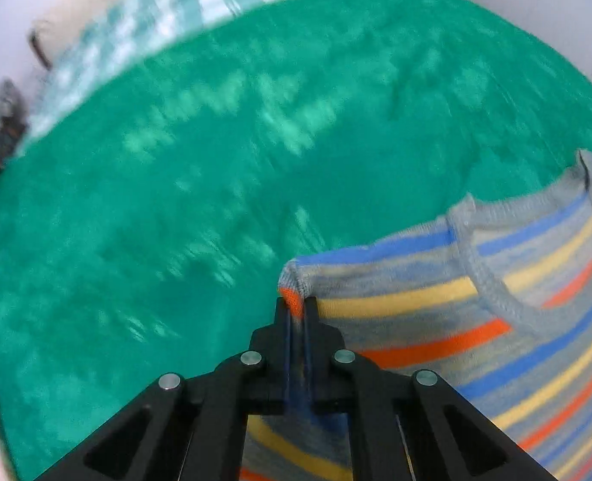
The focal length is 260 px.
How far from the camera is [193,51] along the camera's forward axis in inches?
13.87

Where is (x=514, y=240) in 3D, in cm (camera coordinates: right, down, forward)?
(12.2, 0.1, 11.0)

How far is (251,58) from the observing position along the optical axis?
0.895 ft

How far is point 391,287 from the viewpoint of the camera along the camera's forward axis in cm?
11.7

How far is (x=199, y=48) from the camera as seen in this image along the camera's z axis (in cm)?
35.3

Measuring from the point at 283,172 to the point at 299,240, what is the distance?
0.170 ft

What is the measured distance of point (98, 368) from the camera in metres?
0.128

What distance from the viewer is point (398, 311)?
112 millimetres

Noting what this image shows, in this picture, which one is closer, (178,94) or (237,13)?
(178,94)

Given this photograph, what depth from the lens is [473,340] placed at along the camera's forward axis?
0.319 ft

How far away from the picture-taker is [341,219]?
0.143 meters

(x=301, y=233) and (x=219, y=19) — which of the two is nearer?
(x=301, y=233)

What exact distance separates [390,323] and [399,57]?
263 millimetres

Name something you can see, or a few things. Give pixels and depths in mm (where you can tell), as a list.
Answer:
- green blanket (211, 166): 187 mm
- checked sheet (194, 8)

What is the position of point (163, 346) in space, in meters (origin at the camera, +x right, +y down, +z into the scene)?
(-0.076, 0.062, 0.130)

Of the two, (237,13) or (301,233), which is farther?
(237,13)

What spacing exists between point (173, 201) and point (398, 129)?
17.1 centimetres

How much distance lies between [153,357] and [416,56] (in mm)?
354
